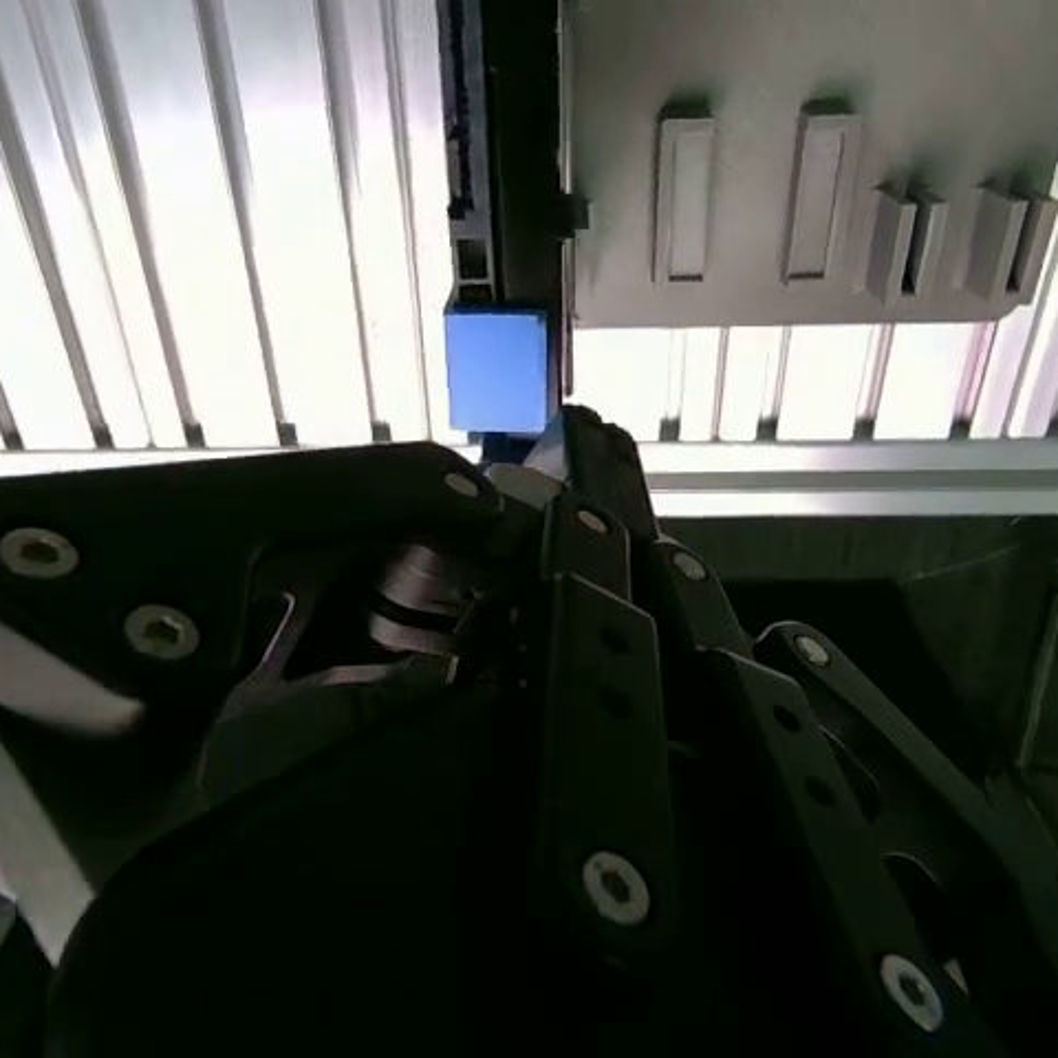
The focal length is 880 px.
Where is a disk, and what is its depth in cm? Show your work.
Location: (499, 366)
Opposite edges: (497, 309), (497, 433)
Size in the image = 433 - 309 = 124 px
Real size ≈ 2.6 cm
Distance from the camera = focal length * real size / size in the image = 880 * 2.6 / 124 = 18.5 cm
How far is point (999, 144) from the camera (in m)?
0.292
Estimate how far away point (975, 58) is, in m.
0.279
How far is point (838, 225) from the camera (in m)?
0.299
